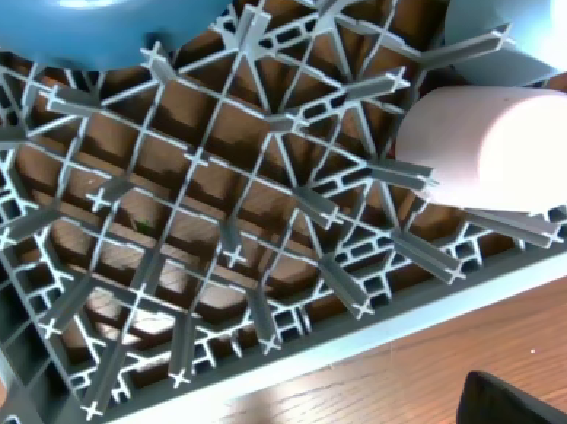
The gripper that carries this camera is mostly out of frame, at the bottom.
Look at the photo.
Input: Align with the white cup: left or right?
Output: Right.
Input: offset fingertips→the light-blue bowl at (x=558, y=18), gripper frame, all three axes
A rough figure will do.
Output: Right 15 cm, up 8 cm, forward 16 cm.
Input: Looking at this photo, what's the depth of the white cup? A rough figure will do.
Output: 22 cm.
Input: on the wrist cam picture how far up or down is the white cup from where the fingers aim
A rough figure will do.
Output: Up 2 cm.
